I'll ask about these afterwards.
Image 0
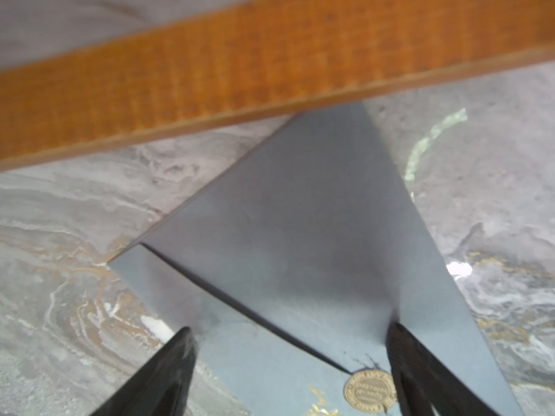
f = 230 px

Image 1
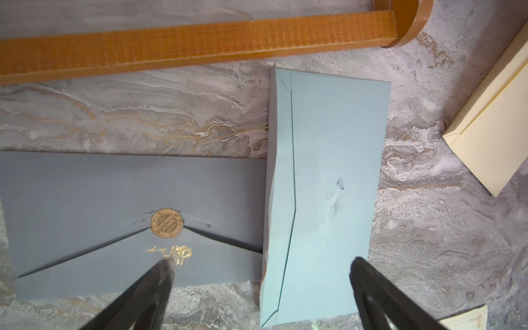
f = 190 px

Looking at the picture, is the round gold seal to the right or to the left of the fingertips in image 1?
left

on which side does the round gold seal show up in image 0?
right

